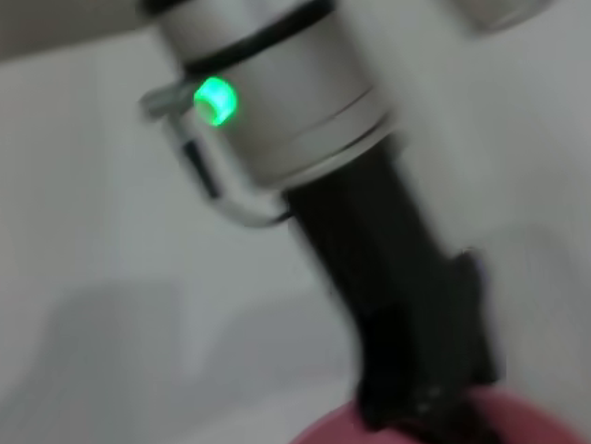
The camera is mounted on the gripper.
Input: Of the spot at pixel (32,284) and the spot at pixel (30,77), which sits deeper in the scene? Answer in a sentence.
Output: Of the pair the spot at pixel (32,284) and the spot at pixel (30,77), the one farther out is the spot at pixel (30,77).
Input: Of the spot at pixel (118,250) and the spot at pixel (195,365), which sits deeper in the scene? Answer in a sentence.
Output: Of the pair the spot at pixel (118,250) and the spot at pixel (195,365), the one farther out is the spot at pixel (118,250).
Input: Say how far the spot at pixel (38,396) is from the spot at pixel (246,344). Answer in a sentence.
Output: The vector from the spot at pixel (38,396) to the spot at pixel (246,344) has a length of 0.125 meters.
Input: distance from camera to the spot at pixel (246,344)? Answer in a sentence.
Output: The range from the camera to the spot at pixel (246,344) is 0.505 meters.
Input: Depth to the spot at pixel (108,282), please. Answer in a sentence.
Output: The distance between the lens and the spot at pixel (108,282) is 0.560 meters.
Input: Find the distance between the spot at pixel (38,396) and the camera. Answer in a sentence.
Output: Seen from the camera, the spot at pixel (38,396) lies at a depth of 0.508 meters.
Input: How far is the spot at pixel (32,284) from the spot at pixel (195,365)? Answer in a sentence.
Output: In the real scene, the spot at pixel (32,284) and the spot at pixel (195,365) are separated by 0.143 meters, point to point.
